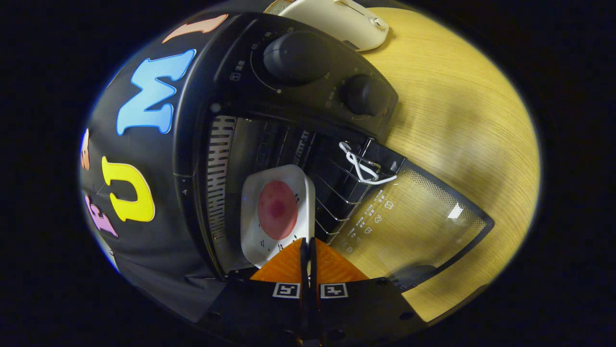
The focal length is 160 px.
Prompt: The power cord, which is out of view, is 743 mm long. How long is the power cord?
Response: The power cord is 743 mm long.

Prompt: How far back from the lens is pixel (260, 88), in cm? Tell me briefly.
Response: It's about 6.4 cm away.

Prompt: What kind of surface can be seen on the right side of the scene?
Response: It is a light yellowish surface with a wood grain.

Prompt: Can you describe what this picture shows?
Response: A gripper with orange fingers holds a white square dish with a round pinkish-red item on it at the opening of a black toaster oven, with colorful letters on the dark surface to the left.

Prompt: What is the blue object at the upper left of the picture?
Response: A letter M

